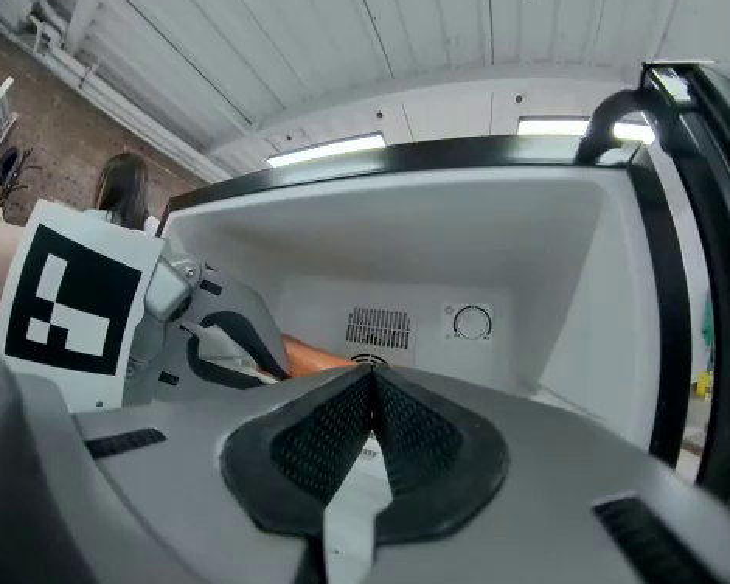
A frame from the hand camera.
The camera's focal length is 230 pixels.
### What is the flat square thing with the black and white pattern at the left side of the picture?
It is a printed marker with a blocky black and white pattern.

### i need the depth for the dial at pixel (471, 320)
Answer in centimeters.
27.6

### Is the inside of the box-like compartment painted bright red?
No, it's a pale grey or white.

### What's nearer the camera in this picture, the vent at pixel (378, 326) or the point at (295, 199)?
point at (295, 199)

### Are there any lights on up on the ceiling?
Yes, there are bright, long light fixtures glowing on the ceiling.

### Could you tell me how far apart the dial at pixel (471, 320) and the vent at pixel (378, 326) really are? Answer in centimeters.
12.2

